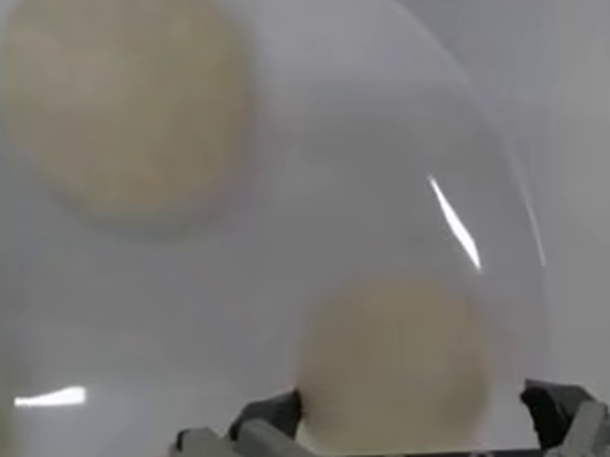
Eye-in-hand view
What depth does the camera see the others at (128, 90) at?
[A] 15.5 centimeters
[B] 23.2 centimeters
[B]
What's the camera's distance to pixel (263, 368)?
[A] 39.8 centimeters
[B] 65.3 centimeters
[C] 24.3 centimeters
[C]
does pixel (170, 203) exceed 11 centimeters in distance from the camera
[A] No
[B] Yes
[B]
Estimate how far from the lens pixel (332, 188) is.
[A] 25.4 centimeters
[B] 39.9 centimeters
[A]
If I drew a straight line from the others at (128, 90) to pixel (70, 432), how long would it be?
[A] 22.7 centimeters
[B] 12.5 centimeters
[B]
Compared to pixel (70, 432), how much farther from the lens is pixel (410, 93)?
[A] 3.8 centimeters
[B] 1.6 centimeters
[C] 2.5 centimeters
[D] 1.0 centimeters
[A]
